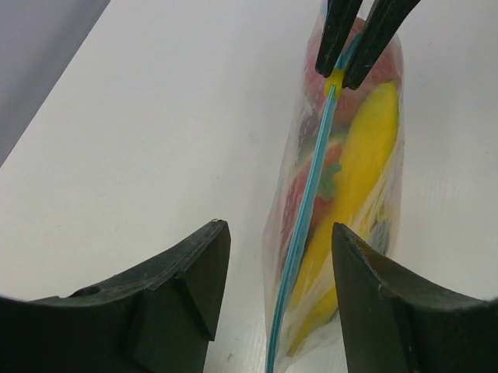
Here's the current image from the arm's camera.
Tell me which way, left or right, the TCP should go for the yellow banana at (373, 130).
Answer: right
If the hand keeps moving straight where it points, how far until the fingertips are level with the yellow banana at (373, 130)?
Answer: 6.3 centimeters
